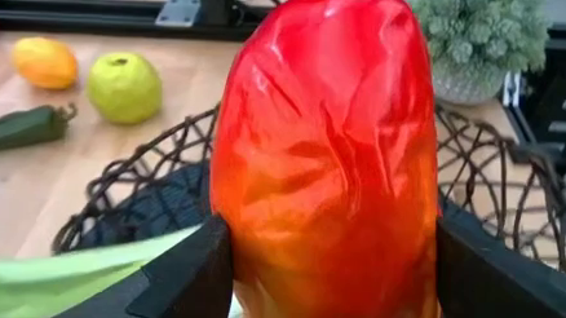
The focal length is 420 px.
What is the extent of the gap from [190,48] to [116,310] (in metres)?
0.534

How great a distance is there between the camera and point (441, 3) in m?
0.410

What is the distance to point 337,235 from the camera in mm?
85

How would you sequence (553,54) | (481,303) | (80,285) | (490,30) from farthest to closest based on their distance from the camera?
(553,54) > (490,30) > (80,285) > (481,303)

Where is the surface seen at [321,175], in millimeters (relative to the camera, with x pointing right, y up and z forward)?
(8, -3, 85)

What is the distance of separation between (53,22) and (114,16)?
79 mm

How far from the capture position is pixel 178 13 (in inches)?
22.84

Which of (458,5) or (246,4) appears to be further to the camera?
(246,4)

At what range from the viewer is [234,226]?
0.096 m

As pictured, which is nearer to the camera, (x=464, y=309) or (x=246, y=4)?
(x=464, y=309)

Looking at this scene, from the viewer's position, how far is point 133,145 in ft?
1.416

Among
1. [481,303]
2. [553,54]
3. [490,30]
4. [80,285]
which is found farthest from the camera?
[553,54]

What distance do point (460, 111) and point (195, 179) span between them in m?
0.318

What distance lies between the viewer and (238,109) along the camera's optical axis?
9.3 cm

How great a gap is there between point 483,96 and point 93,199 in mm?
389

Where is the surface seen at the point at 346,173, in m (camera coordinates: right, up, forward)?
(0.013, -0.003, 0.084)

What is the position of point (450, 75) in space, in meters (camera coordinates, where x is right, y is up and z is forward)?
(0.175, 0.087, 0.435)

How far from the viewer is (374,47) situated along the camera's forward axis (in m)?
0.089

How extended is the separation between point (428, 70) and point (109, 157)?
1.255 feet

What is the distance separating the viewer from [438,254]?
9.5cm

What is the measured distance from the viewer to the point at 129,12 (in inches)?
23.81

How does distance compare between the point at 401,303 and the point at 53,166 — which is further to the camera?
the point at 53,166

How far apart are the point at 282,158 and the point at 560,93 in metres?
0.661
